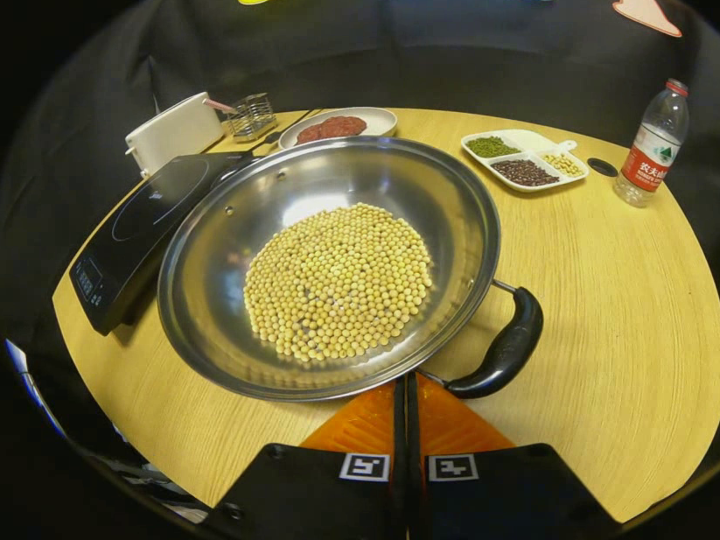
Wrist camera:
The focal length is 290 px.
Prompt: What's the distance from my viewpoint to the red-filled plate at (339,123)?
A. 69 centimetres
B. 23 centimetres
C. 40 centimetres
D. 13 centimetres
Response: C

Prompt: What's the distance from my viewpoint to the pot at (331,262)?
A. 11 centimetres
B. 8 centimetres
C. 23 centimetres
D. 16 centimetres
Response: C

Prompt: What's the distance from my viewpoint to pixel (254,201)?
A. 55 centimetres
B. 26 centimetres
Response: B

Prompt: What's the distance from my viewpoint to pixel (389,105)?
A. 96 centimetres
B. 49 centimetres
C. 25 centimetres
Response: B

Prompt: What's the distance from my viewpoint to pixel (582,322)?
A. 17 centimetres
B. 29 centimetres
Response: A

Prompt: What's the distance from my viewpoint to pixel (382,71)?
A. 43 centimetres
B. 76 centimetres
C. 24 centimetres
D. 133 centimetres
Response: A

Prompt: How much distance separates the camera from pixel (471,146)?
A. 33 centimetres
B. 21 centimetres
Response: A

